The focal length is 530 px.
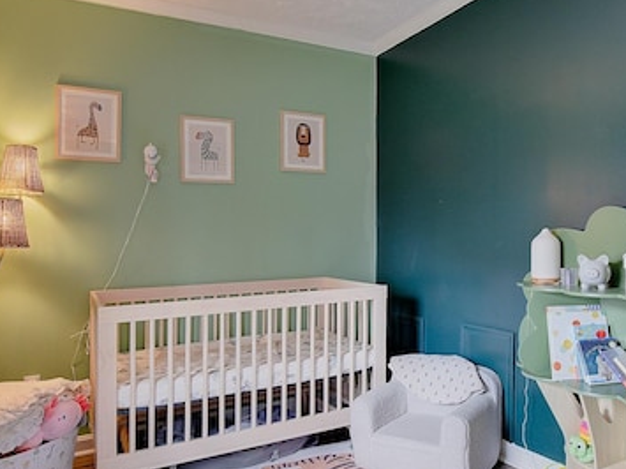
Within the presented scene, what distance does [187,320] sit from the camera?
2548mm

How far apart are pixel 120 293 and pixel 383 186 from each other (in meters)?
1.84

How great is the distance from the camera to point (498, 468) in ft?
8.29

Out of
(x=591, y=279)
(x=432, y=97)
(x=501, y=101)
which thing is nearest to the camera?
(x=591, y=279)

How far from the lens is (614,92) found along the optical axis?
208 centimetres

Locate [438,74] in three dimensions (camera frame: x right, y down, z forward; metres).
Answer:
(0.77, -0.97, 3.16)

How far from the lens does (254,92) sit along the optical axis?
3.50 metres

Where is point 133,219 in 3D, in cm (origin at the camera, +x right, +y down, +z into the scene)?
(-101, -8, 321)

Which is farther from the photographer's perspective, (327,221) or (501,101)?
(327,221)

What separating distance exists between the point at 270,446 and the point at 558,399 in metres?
1.55

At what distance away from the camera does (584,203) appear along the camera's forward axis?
2199mm

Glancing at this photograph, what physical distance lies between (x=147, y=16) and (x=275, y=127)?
3.12ft

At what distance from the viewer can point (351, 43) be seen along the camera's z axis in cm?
370

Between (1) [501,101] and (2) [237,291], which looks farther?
(2) [237,291]

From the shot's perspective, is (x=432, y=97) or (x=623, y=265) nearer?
(x=623, y=265)

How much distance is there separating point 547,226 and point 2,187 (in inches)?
103

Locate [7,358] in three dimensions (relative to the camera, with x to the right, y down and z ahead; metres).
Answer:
(-1.56, 0.65, 2.96)

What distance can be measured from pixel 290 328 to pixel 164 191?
115 cm

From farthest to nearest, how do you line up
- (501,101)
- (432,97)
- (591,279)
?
(432,97) → (501,101) → (591,279)

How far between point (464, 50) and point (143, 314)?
7.13 feet

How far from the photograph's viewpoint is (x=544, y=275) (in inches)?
86.3

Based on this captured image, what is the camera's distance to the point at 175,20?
10.8ft

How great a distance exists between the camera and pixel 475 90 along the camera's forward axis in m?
2.85
